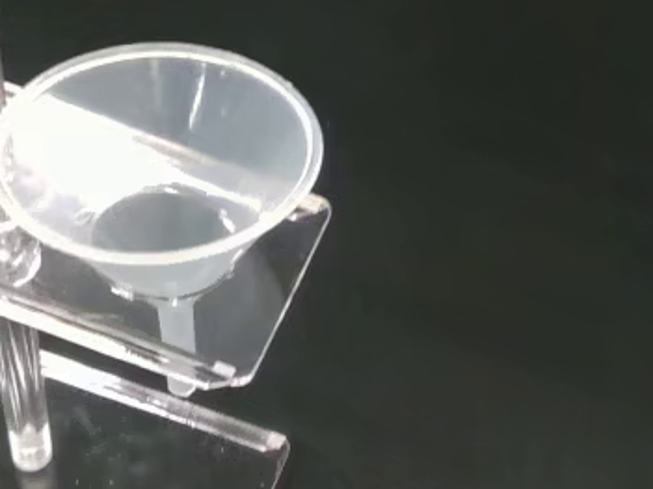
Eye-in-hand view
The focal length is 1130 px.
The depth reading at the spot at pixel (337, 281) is 568 mm.
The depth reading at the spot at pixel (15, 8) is 669 mm.
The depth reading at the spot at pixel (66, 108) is 344 mm.
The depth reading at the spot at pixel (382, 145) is 631 mm.
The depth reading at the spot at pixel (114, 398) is 508 mm.
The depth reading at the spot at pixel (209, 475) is 490 mm.
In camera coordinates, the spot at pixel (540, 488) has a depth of 506 mm.
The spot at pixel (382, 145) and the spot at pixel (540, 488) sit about 217 mm from each other.
